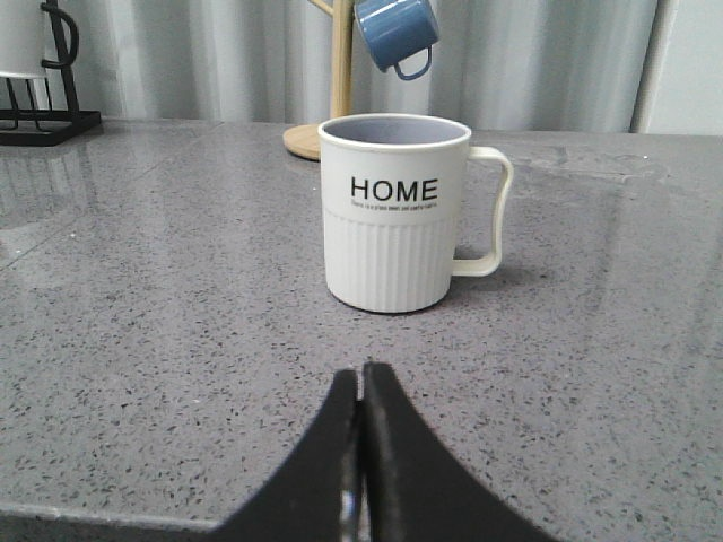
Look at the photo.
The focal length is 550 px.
1. How much farther forward along the tool axis is the ribbed white HOME cup at (392, 213) than the fingertips?
roughly 176 mm
2. Give the lateral move that would center the gripper on the ribbed white HOME cup at (392, 213).
13 mm to the right
